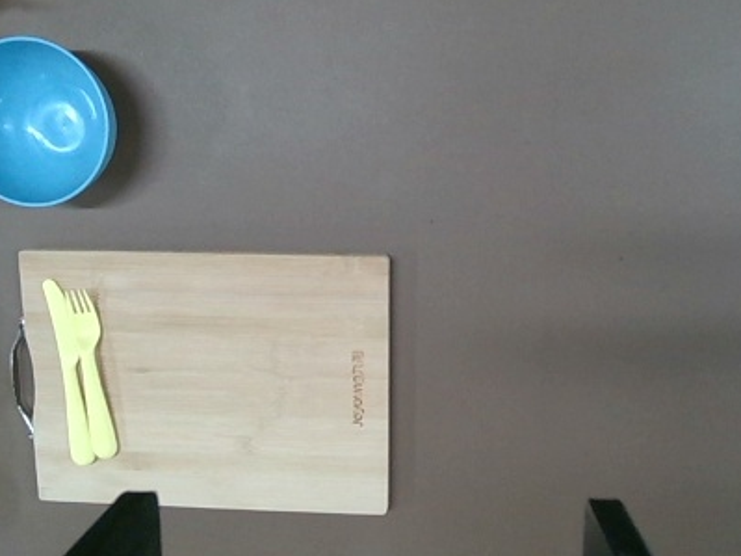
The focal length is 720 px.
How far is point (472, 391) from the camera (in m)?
0.649
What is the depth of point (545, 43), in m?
0.599
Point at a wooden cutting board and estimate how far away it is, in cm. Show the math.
Pixel: (246, 361)
Endpoints: (37, 377), (388, 386)
Span in pixels = sqrt((388 - 37)**2 + (386 - 377)**2) = 351 px
Real span ~ 32.1 cm
Distance = focal length * real span / span in pixels = 720 * 32.1 / 351 = 65.8 cm
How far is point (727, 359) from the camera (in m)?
0.636
